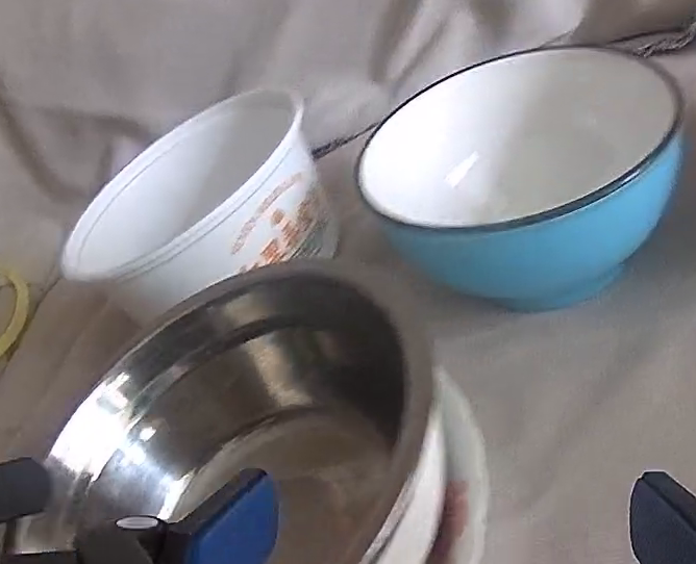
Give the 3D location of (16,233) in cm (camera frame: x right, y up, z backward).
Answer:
(-30.5, 4.5, -66.4)

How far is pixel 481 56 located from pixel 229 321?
0.290m

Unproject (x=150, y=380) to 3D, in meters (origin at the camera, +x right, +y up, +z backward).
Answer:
(-0.080, -0.039, -0.305)

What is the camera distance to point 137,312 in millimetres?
366

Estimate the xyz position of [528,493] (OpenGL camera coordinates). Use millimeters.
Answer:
(62, -74, -258)

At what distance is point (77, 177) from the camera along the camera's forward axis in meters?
0.623

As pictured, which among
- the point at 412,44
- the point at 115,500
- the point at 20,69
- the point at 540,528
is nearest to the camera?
the point at 540,528

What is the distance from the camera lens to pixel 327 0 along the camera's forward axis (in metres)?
0.505

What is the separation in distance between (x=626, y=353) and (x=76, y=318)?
0.368 m

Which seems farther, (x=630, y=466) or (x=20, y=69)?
(x=20, y=69)

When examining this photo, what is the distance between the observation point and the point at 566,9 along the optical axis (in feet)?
1.568

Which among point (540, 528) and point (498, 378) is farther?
point (498, 378)

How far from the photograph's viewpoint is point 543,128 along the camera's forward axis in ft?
1.151

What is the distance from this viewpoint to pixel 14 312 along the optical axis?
58.7 cm

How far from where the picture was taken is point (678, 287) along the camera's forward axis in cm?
29.8

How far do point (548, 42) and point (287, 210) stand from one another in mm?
246

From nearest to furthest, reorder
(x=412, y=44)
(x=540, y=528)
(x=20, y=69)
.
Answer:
(x=540, y=528) → (x=412, y=44) → (x=20, y=69)

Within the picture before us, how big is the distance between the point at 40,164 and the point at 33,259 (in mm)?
84

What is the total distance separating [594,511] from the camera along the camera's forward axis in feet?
0.790

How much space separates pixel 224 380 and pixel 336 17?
11.92 inches

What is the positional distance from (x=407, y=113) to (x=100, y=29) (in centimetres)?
29.6

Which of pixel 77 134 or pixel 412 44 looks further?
pixel 77 134

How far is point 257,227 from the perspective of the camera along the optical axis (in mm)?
346
